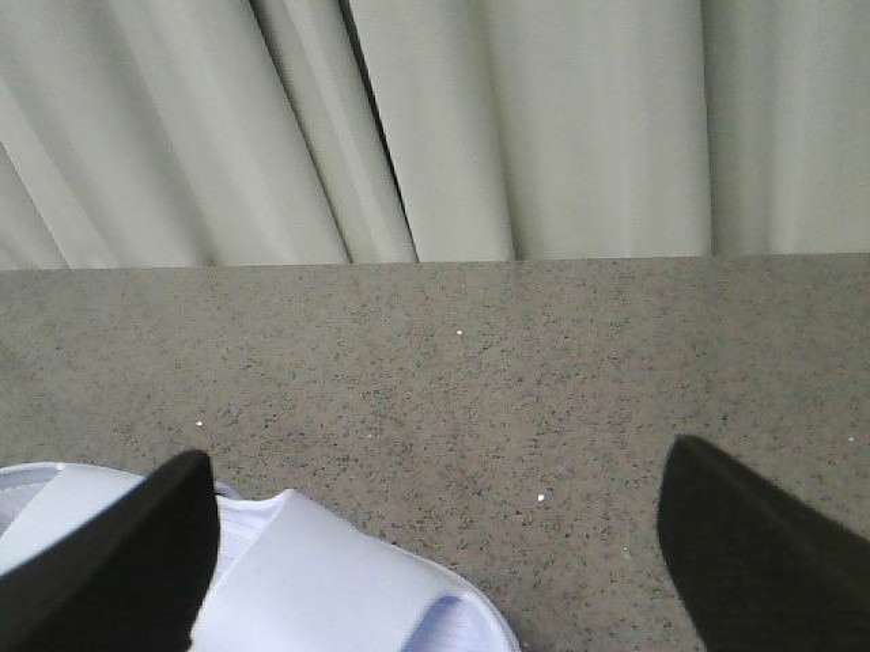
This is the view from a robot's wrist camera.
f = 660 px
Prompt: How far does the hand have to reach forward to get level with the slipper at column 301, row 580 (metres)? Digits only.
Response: 0.112

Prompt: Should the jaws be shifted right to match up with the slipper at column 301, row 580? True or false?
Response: false

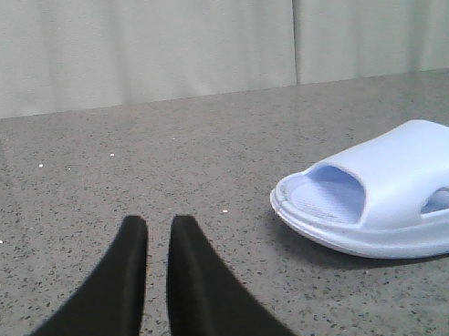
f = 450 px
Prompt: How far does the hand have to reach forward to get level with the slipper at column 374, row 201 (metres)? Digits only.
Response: 0.130

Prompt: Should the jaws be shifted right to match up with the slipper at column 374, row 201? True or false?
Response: true

